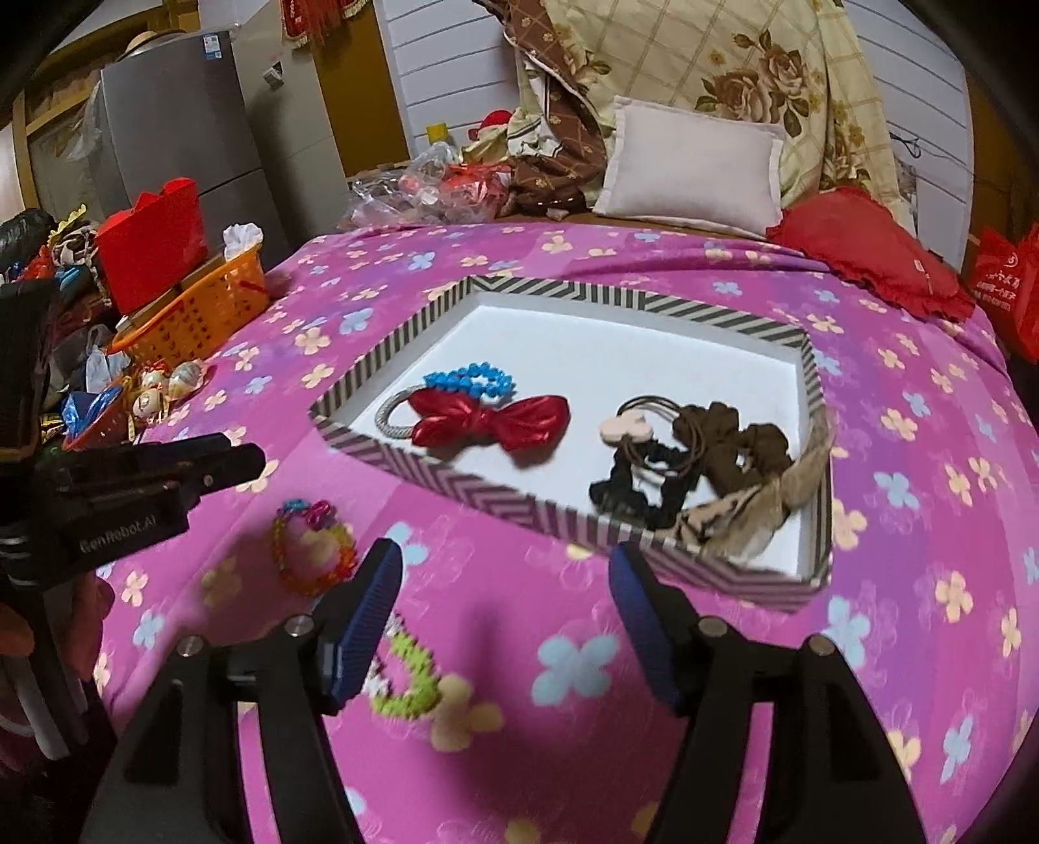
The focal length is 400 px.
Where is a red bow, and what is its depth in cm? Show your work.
Pixel: (528, 423)
Edge pixels: (422, 417), (567, 424)
Span in pixels = √((567 - 422)² + (424 - 417)²) = 145 px
Actual span ≈ 9.3 cm
Distance = focal length · actual span / span in pixels = 400 · 9.3 / 145 = 25.7 cm
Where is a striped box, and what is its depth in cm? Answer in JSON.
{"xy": [773, 590], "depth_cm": 13.9}
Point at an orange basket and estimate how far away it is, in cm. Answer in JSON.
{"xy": [200, 321], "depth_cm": 48.2}
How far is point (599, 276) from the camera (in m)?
0.416
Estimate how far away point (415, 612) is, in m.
0.188
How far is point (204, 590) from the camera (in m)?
0.209
